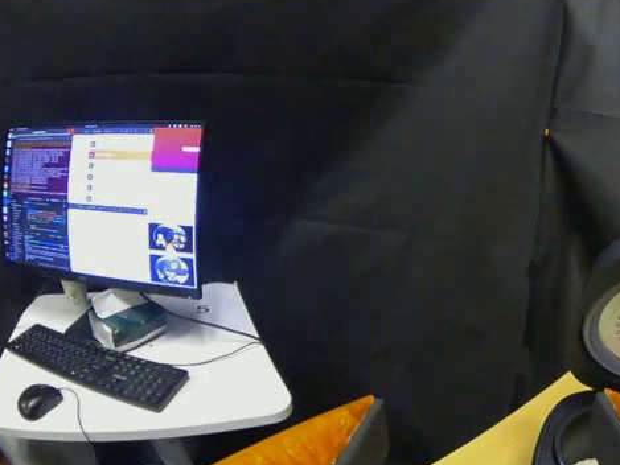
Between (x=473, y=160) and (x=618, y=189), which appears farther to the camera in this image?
(x=473, y=160)

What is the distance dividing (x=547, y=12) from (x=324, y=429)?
1.020m

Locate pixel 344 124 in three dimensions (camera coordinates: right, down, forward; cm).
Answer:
(5.7, -23.6, 79.9)

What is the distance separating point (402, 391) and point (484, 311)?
0.305 metres

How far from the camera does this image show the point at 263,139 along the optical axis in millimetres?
793

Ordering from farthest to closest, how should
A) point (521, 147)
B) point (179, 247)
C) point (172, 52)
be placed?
point (521, 147), point (172, 52), point (179, 247)

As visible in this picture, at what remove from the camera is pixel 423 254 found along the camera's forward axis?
2.802 feet

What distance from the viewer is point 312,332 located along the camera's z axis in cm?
89.8

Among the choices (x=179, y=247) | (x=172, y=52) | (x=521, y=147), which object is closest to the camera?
(x=179, y=247)

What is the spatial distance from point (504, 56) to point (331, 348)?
819 mm

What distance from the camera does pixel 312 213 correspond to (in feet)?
2.775

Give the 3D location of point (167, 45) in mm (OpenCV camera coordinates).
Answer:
(-314, -379, 703)

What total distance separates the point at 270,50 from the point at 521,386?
1049 millimetres

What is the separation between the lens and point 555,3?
72.2 centimetres

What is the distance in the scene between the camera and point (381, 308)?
0.884 metres

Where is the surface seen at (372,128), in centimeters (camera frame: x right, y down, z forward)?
(11.4, -23.2, 80.5)

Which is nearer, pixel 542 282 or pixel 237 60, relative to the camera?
pixel 237 60

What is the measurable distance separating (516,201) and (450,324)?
13.89 inches

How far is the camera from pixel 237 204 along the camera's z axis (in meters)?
0.833

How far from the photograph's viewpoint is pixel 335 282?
87.4 centimetres

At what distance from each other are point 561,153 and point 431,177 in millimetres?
294

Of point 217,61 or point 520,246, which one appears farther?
point 520,246

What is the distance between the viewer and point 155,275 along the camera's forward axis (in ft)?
1.981
